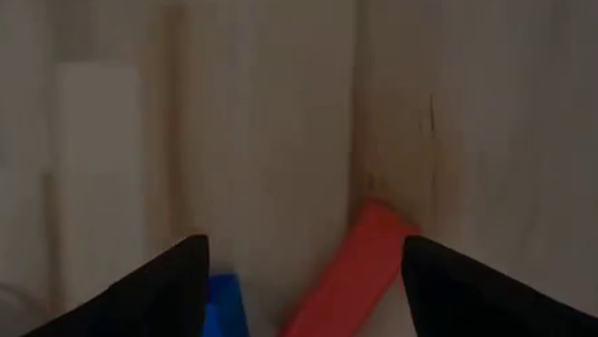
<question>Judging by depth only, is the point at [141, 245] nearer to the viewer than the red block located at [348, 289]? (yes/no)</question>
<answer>No</answer>
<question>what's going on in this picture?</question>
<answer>it's a dim, blurry view of a wood-grain surface with a red block and a blue object on it, and two dark gripper fingers poking in from the bottom.</answer>
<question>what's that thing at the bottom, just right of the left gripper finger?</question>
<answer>a blue object, probably a block</answer>
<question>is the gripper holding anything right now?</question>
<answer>no, it doesn't look like it's gripping anything, its fingers are apart.</answer>
